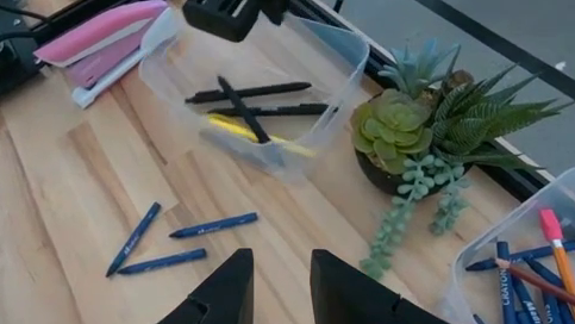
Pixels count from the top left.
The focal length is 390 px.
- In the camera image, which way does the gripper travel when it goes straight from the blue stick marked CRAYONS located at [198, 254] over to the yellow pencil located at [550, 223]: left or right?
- right
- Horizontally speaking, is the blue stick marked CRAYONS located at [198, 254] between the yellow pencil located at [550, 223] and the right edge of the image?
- no
